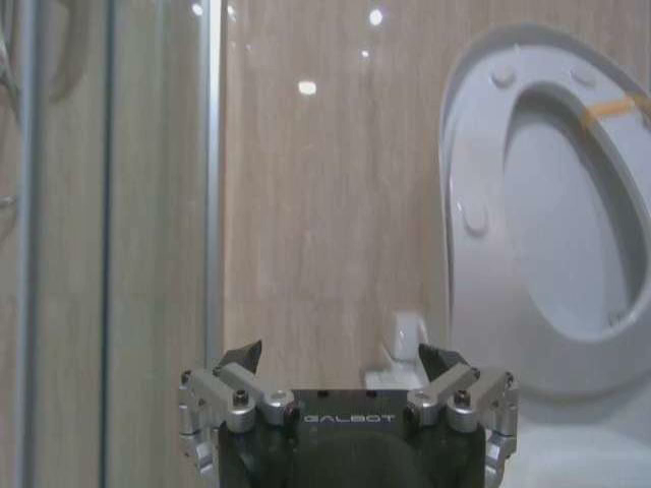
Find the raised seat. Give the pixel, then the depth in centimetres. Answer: (477, 153), 50.4cm
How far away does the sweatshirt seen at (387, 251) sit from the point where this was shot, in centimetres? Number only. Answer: Not in this picture
